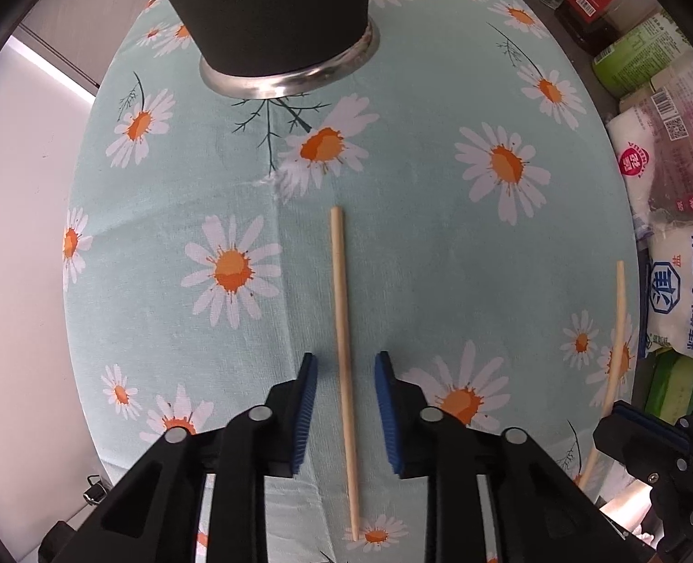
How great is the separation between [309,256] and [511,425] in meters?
0.14

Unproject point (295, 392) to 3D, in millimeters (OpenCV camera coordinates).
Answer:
(-17, 37, 89)

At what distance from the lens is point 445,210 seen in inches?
5.05

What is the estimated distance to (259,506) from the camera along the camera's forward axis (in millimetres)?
46

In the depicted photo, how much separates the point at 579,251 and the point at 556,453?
134 mm

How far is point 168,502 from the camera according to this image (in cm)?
3.9

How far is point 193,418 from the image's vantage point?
4.98 inches

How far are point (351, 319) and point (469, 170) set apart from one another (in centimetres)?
9.7

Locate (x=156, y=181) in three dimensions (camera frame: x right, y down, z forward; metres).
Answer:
(-0.111, -0.060, 0.130)

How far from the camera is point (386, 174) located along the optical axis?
0.13m

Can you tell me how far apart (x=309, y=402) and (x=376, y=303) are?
53 mm

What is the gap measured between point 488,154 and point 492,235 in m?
0.05

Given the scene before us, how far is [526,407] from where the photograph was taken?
125 mm

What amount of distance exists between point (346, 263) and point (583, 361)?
0.16 m

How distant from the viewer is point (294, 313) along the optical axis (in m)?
0.13

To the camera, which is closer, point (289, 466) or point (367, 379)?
point (289, 466)

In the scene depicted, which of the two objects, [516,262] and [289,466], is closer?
[289,466]

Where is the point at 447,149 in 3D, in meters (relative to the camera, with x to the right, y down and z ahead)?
(0.052, -0.069, 0.129)

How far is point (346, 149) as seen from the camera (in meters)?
0.13

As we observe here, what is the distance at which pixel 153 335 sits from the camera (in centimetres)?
12.8
